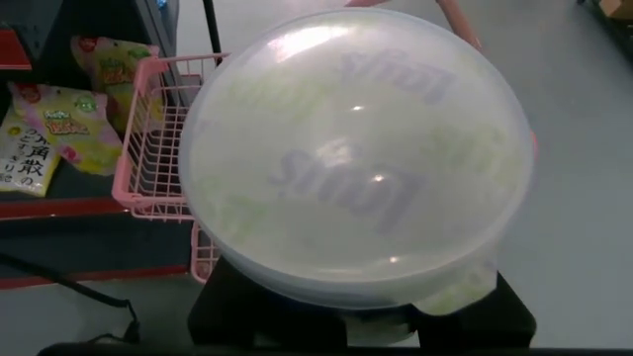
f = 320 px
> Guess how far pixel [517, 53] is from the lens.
Pixel [517, 53] lies at roughly 2.01 metres from the camera.
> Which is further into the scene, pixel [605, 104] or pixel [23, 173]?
Of pixel [605, 104] and pixel [23, 173], the camera is farther from pixel [605, 104].
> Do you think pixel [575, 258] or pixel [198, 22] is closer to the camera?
Between pixel [575, 258] and pixel [198, 22], the one that comes first in depth is pixel [575, 258].
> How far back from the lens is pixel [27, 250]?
The depth of pixel [27, 250] is 0.99 metres.
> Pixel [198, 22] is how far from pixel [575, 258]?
The Euclidean distance from pixel [575, 258] to pixel [198, 22] measures 2.11 metres.
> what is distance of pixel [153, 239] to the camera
In this image, the depth of pixel [153, 239] is roughly 1.04 metres.
